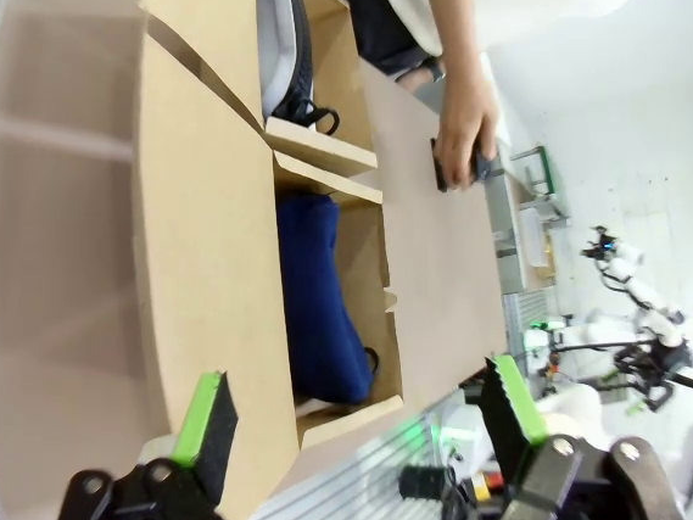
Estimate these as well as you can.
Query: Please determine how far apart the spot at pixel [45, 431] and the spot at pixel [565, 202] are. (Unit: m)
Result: 2.69 meters.
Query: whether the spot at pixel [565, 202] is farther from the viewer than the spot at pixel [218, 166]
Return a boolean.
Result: True
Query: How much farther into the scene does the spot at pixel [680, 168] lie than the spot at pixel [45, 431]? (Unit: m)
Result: 2.30 meters.
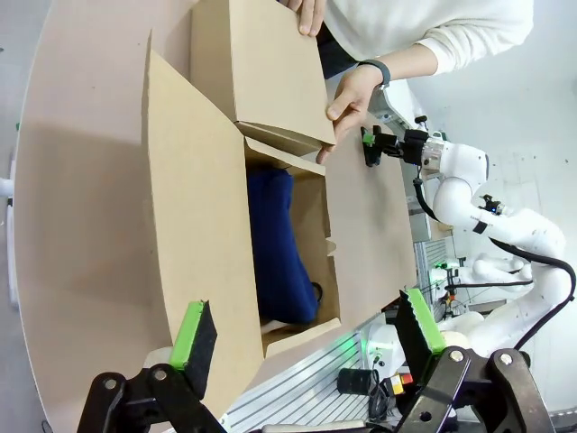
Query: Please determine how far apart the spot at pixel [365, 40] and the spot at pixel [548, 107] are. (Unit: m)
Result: 2.98 meters.
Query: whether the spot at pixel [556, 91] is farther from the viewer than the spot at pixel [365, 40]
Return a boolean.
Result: True
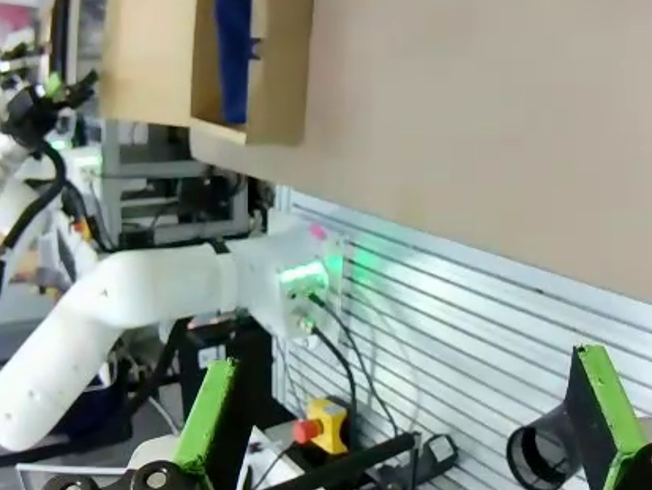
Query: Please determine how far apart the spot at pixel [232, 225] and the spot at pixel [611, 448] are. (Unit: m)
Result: 2.73 meters.
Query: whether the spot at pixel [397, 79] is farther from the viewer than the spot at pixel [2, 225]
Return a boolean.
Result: False
